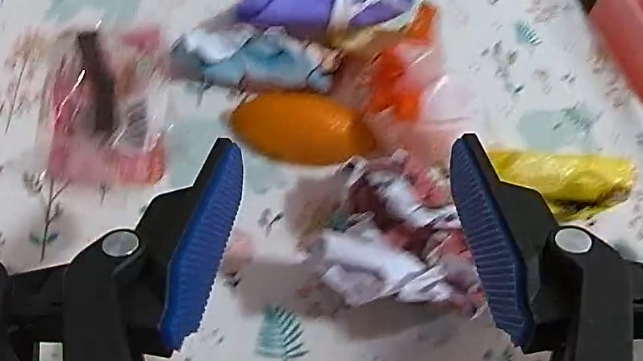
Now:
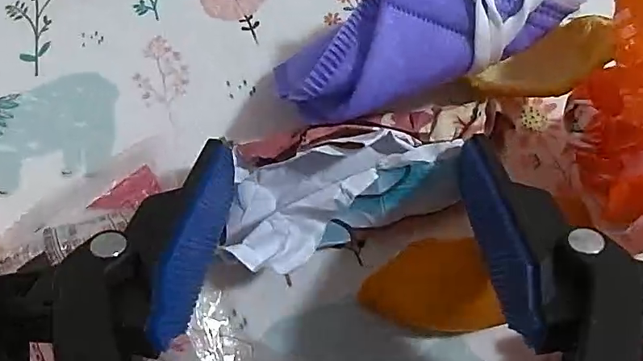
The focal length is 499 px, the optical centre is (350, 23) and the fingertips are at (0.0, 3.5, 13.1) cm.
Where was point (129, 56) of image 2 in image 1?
out of view
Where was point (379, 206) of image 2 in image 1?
[261, 65]
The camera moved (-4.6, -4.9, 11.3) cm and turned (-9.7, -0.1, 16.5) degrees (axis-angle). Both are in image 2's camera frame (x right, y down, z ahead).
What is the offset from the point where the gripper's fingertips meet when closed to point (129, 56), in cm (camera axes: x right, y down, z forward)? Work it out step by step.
Match in image 1: out of view, so can't triangulate
Depth ≈ 15.3 cm
Right of the camera ≈ -7.3 cm
Down from the camera ≈ 1.1 cm
Offset = (right, down, depth) - fingertips = (-7.3, 1.1, 15.3) - (0.0, 3.5, 13.1) = (-7.3, -2.4, 2.2) cm
Would the fingertips close on that exact spot? no
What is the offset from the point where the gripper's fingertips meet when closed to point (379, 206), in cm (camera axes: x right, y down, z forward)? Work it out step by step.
Match in image 1: (261, 65)
Lens distortion: small
Without the rotation = (261, 65) rotated by (9.7, 0.1, -16.5) degrees = (266, 5)
Parallax in y = 5 - 206 = -201 px
Pixels from centre = 5 - 23 = -18 px
Depth = (focal length · move down - pixels from centre · move ahead) / parallax = (499 · (-4.9) - (-18) · 11.3) / (-201) = (-2445.1 - (-203.4)) / (-201) = -2241.7 / (-201) = 11.2 cm
Right of the camera ≈ 0.7 cm
Down from the camera ≈ 4.3 cm
Offset = (right, down, depth) - fingertips = (0.7, 4.3, 11.2) - (0.0, 3.5, 13.1) = (0.7, 0.8, -1.9) cm
Would the fingertips close on that exact spot? yes
